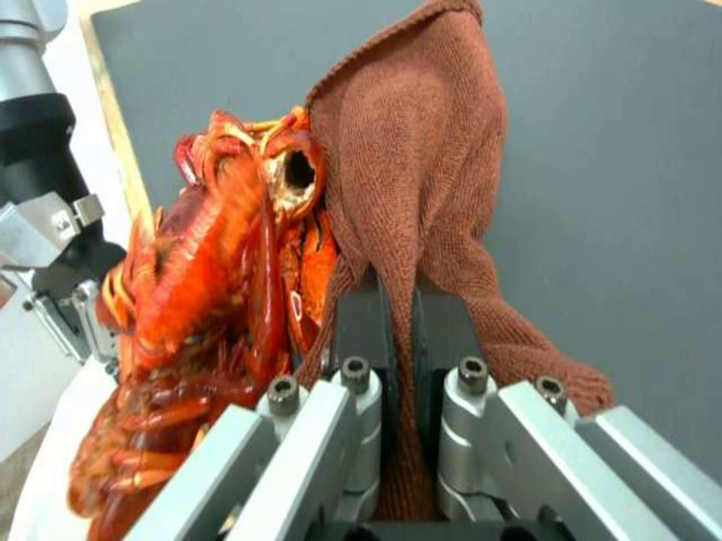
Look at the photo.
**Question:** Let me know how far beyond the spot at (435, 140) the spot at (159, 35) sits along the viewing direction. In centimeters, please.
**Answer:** approx. 15.8 centimetres

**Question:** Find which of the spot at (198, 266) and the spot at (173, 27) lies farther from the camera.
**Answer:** the spot at (173, 27)

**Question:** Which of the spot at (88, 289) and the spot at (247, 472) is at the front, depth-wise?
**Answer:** the spot at (247, 472)

